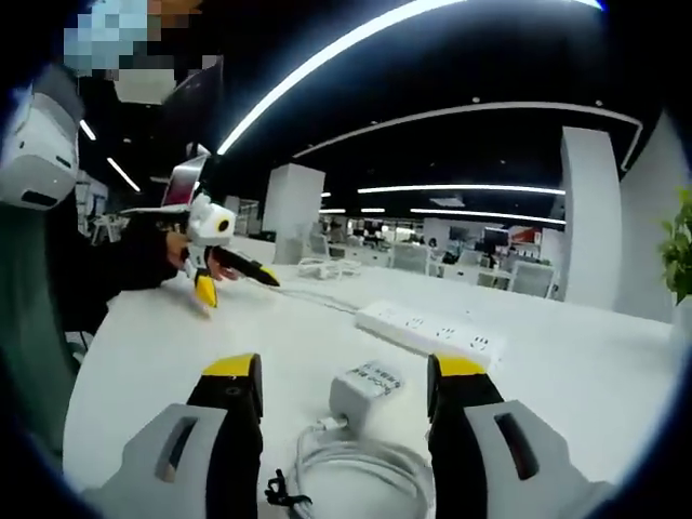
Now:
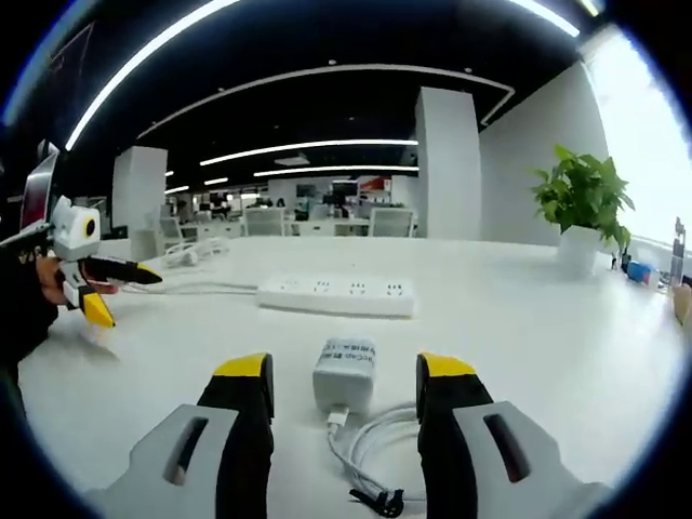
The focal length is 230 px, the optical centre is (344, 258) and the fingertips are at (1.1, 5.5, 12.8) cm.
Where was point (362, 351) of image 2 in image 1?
[387, 380]
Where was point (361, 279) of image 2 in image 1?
[455, 325]
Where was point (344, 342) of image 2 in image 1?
[380, 367]
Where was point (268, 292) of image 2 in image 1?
[364, 315]
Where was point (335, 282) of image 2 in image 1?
[429, 322]
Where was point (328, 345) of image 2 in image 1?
[366, 365]
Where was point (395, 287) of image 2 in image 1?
[482, 340]
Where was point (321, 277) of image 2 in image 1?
[421, 315]
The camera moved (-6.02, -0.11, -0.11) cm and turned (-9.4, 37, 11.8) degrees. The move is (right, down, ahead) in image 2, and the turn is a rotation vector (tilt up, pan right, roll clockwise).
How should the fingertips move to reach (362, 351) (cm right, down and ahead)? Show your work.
In image 1: (387, 380)
Lens distortion: large, but it has little effect on this depth
Without the rotation = (387, 380) rotated by (9.4, -37, -11.8) degrees = (255, 345)
Disparity in x = 255 − 362 = -107 px
Pixels from centre = 255 − 344 = -89 px
Depth = (focal length × move right − pixels from centre × move ahead) ÷ disparity = (230 × (-6.02) − (-89) × (-0.11)) ÷ (-107) = (-1384.6 − 9.79) ÷ (-107) = -1394.39 ÷ (-107) = 13.0 cm
Right of the camera ≈ 1.1 cm
Down from the camera ≈ 5.6 cm
Offset = (right, down, depth) − fingertips = (1.1, 5.6, 13.0) − (1.1, 5.5, 12.8) = (0.0, 0.1, 0.2) cm
Between the fingers? yes
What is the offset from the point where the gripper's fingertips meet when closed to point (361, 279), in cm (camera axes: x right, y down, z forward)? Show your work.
In image 1: (455, 325)
Lens distortion: too large to triangulate
Estimated depth ≈ 30.6 cm
Right of the camera = (x − centre x) × depth ÷ focal length = (361 − 344) × 30.6 ÷ 230 = 2.3 cm
Down from the camera = (y − centre y) × depth ÷ focal length = (279 − 258) × 30.6 ÷ 230 = 2.8 cm
Offset = (right, down, depth) − fingertips = (2.3, 2.8, 30.6) − (1.1, 5.5, 12.8) = (1.2, -2.7, 17.8) cm
Between the fingers? no
